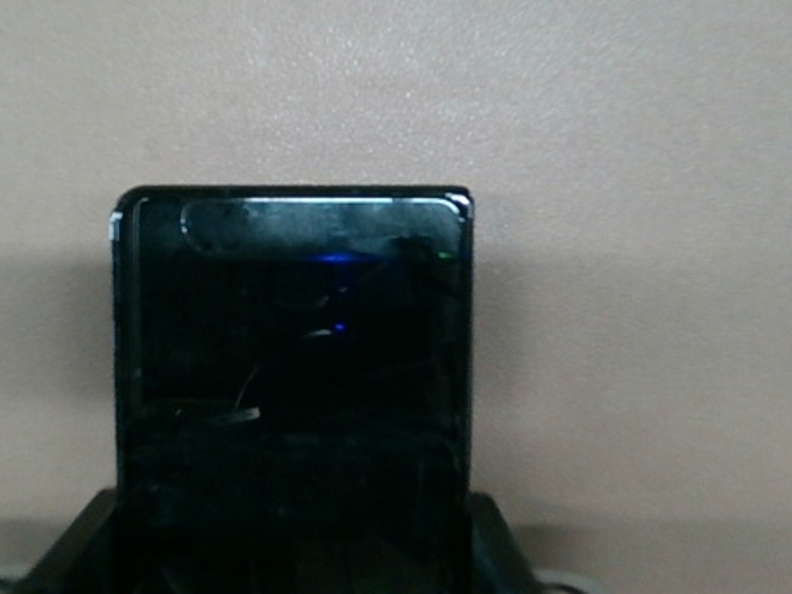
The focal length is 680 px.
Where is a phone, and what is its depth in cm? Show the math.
Position in the image: (291, 321)
Edge pixels: (118, 429), (468, 429)
Size in the image = 468 - 118 = 350 px
Real size: about 6.9 cm
Depth = focal length * real size / size in the image = 680 * 6.9 / 350 = 13.4 cm
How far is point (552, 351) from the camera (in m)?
0.141
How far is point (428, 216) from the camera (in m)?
0.127
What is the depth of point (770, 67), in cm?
13.6
